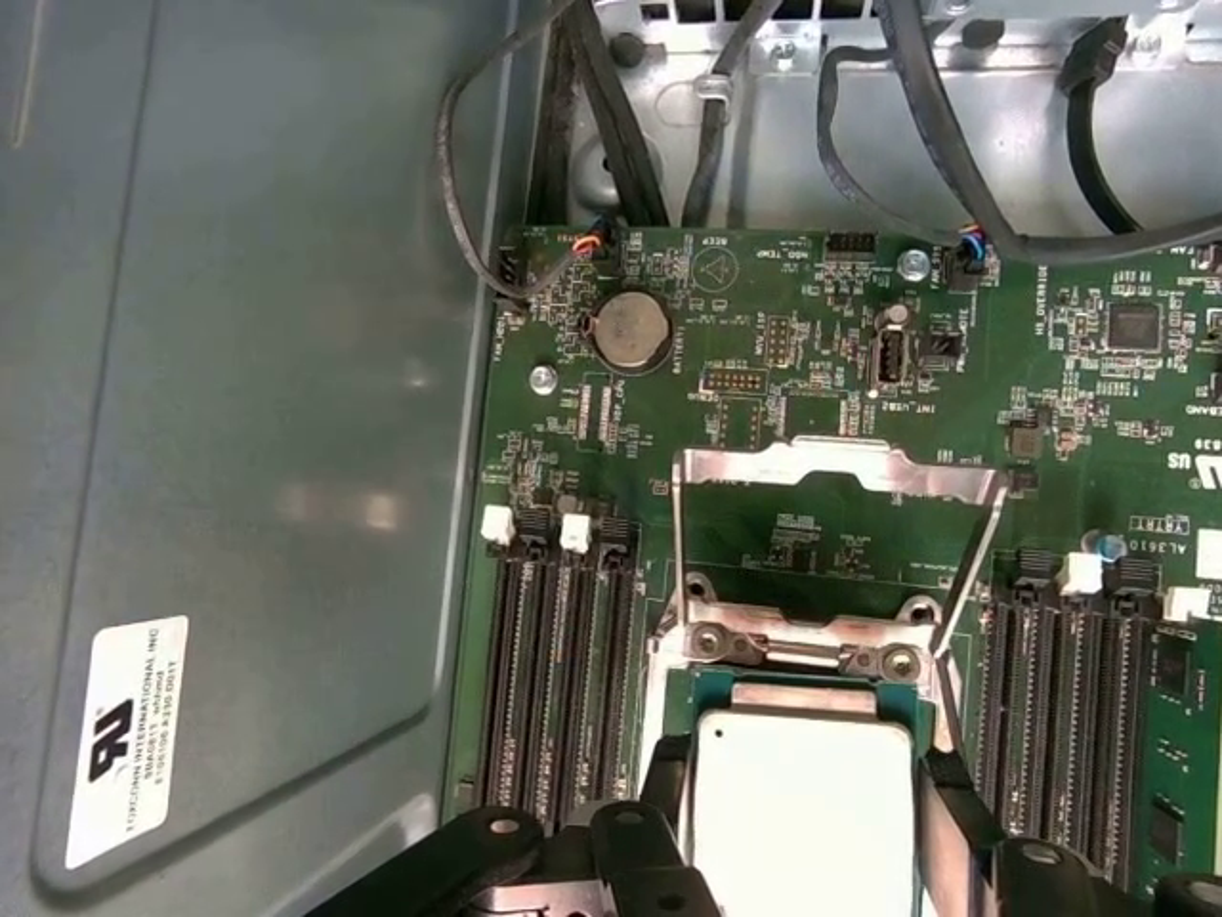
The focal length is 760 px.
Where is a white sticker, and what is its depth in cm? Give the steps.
Pixel: (125, 759)
Edges: (115, 846), (139, 624)
Size in the image = √((139 − 115)² + (846 − 624)²) = 223 px
Actual size ≈ 3.0 cm
Depth = focal length × actual size ÷ size in the image = 760 × 3.0 ÷ 223 = 10.2 cm
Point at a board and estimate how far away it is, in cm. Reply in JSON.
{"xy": [1062, 377], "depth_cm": 18.2}
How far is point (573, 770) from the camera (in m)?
0.197
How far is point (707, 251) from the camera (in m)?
0.201
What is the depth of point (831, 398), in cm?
19.2
